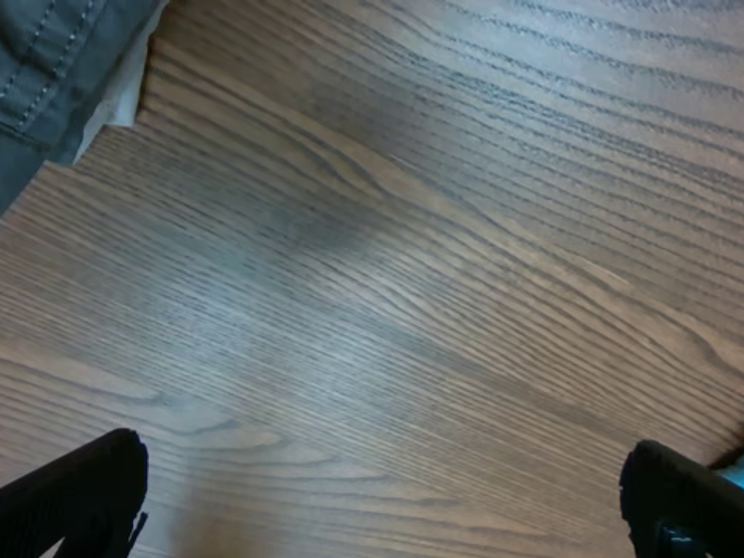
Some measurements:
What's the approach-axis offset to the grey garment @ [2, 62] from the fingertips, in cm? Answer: That'd be 5.9 cm.
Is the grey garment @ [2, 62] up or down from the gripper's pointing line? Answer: Move the gripper up.
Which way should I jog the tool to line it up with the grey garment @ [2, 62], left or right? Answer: Left, as far as I can tell.
